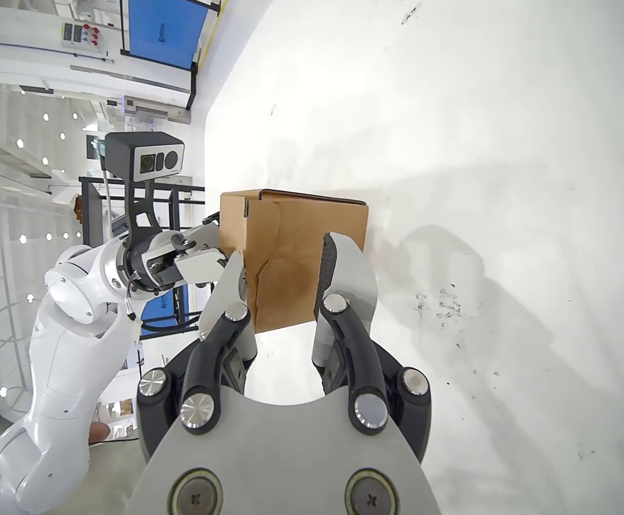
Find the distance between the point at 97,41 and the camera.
approx. 2.517 metres

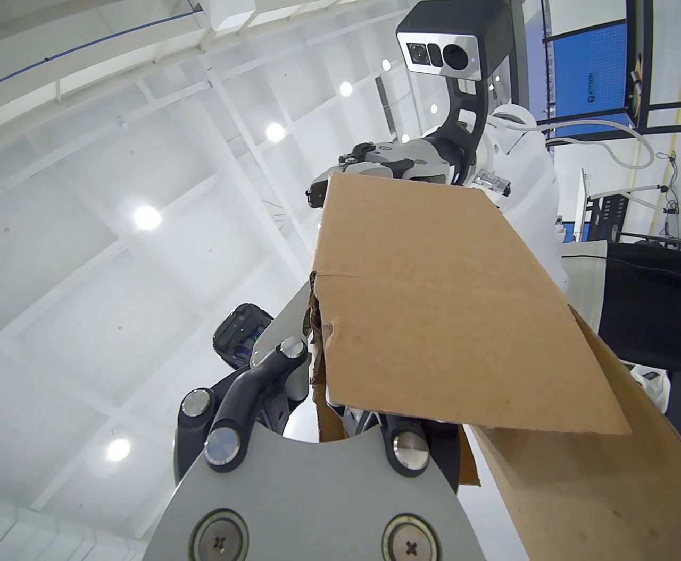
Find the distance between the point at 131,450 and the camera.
approx. 3.760 metres

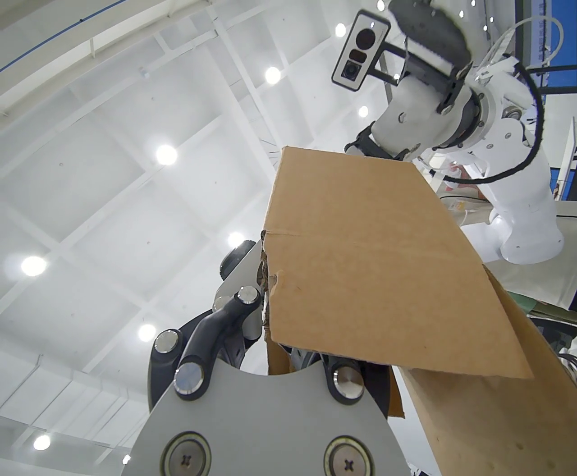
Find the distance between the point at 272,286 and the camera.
approx. 0.070 metres

